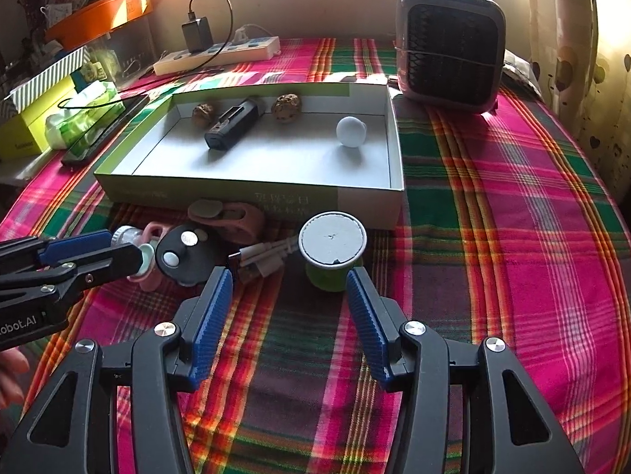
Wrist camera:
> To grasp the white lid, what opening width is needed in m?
0.034 meters.
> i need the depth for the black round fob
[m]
0.159 meters.
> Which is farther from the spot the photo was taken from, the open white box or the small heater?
The small heater.
